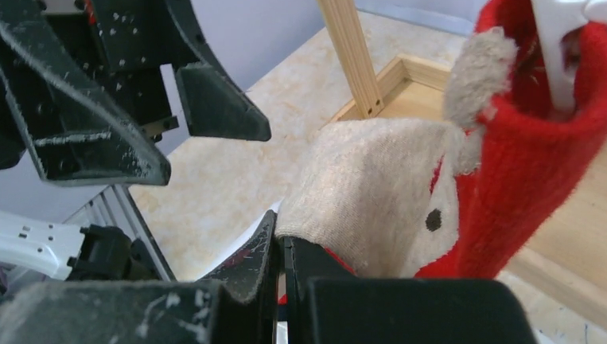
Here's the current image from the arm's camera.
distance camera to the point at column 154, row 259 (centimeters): 60.2
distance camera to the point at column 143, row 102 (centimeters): 22.5
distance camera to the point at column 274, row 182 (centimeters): 62.0
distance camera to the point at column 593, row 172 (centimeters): 44.6
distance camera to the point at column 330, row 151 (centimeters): 13.4
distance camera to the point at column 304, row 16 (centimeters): 86.8
